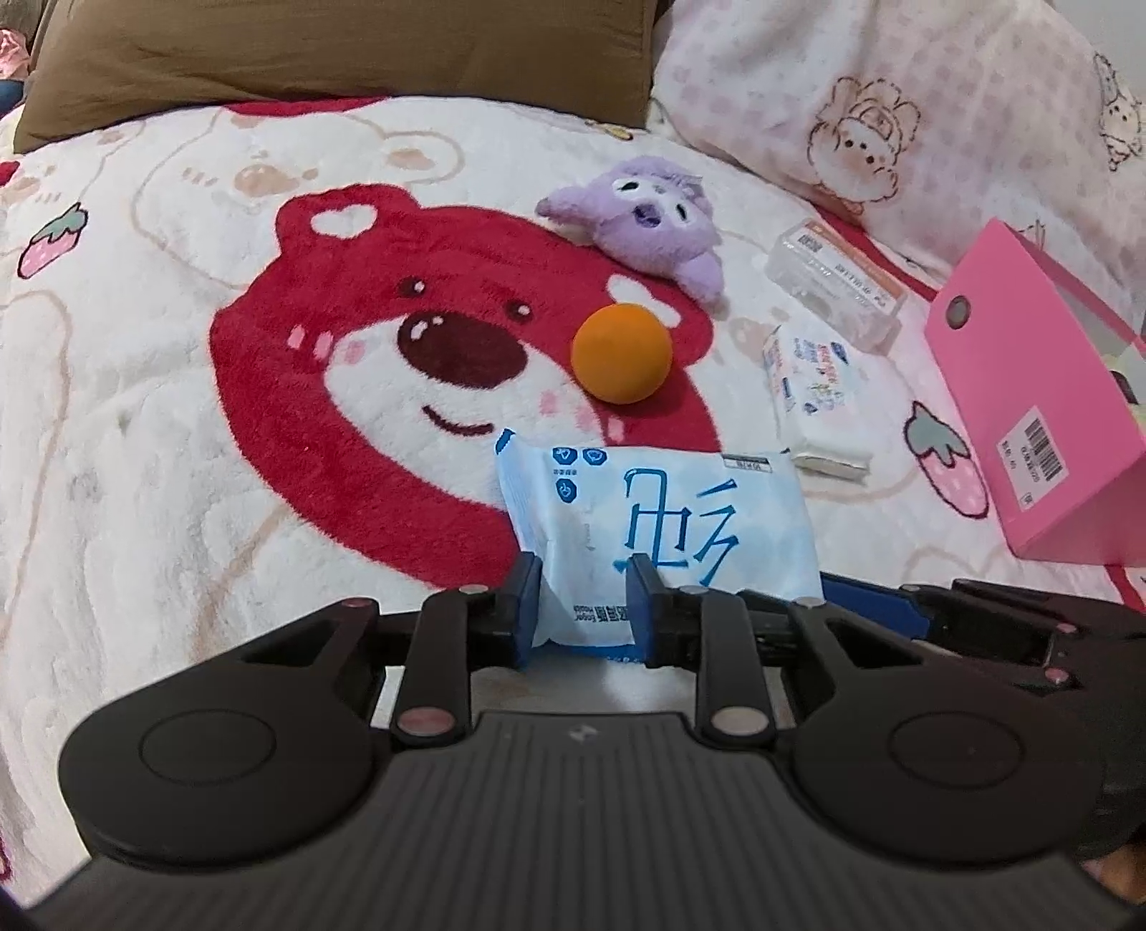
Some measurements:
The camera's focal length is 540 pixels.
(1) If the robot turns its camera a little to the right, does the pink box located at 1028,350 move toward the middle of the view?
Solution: yes
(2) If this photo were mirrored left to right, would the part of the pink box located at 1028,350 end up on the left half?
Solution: yes
